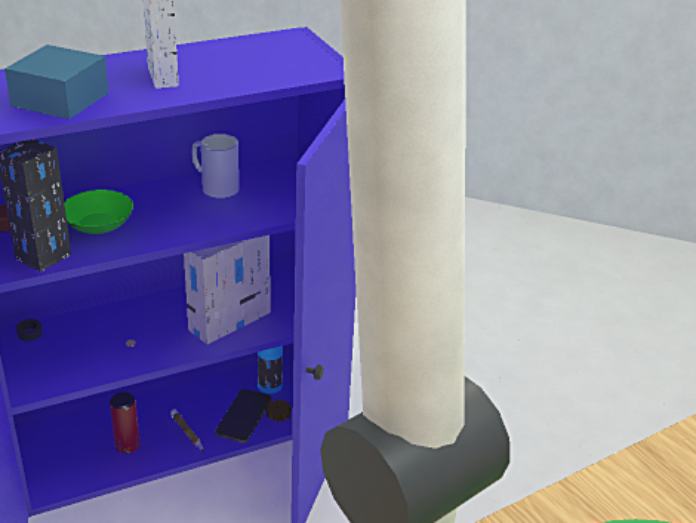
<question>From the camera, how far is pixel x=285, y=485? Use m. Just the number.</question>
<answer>2.04</answer>
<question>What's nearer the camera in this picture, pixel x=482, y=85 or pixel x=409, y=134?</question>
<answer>pixel x=409, y=134</answer>
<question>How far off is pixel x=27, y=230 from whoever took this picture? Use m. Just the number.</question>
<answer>1.64</answer>
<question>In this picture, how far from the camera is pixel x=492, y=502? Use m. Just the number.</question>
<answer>2.03</answer>
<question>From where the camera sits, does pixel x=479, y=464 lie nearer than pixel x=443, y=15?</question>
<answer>no</answer>
